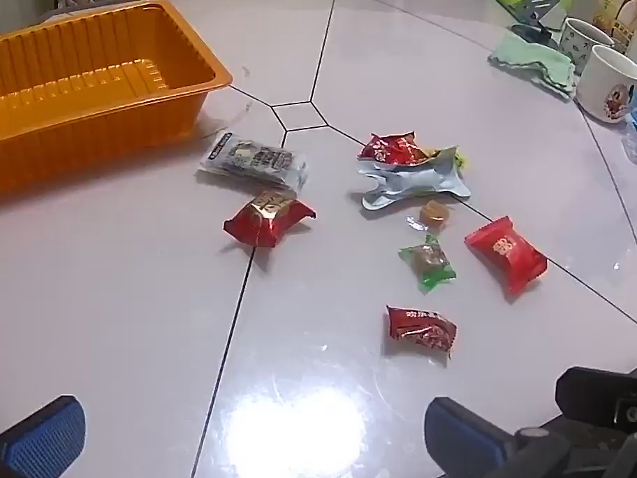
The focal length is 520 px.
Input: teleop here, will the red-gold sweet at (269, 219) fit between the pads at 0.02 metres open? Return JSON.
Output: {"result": false}
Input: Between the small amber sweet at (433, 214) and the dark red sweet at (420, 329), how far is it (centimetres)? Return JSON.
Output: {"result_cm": 12.1}
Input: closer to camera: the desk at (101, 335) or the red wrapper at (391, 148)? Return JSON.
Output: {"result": "desk"}
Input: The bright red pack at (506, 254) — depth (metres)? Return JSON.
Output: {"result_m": 0.380}
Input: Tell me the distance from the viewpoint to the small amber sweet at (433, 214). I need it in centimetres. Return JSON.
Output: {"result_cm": 41.8}
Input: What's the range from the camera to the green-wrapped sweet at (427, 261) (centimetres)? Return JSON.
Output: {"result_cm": 38.2}
